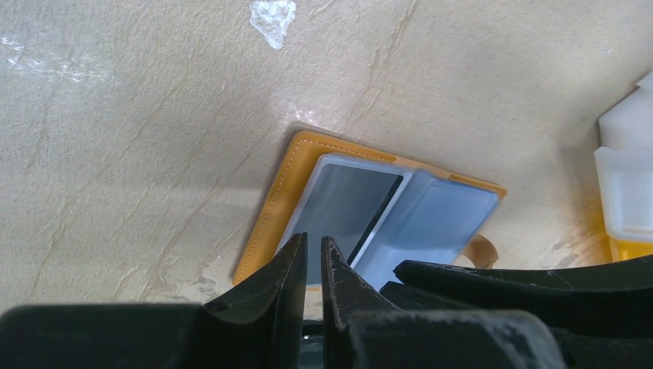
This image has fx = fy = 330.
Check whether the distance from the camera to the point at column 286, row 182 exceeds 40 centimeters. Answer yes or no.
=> No
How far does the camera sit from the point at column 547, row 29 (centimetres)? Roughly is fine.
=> Its depth is about 16 centimeters.
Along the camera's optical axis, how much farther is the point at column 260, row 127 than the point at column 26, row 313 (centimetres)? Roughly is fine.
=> 11 centimeters.
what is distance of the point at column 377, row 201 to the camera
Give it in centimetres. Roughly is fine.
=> Maybe 19 centimeters.
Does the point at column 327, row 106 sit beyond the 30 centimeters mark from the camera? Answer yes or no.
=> No
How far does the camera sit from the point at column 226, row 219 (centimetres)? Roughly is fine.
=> Its depth is about 17 centimeters.
